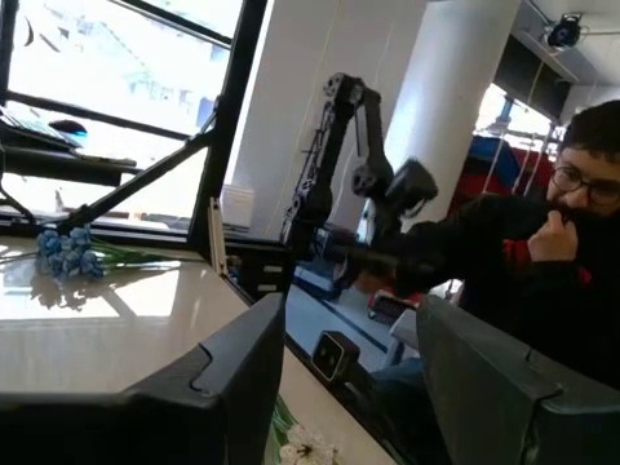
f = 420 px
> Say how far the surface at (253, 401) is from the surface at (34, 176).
The distance is about 125.5 cm.
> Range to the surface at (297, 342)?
Estimated at 57.6 cm.
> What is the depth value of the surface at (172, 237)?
I'd estimate 83.1 cm.
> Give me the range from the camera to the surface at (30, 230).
Roughly 67.5 cm.
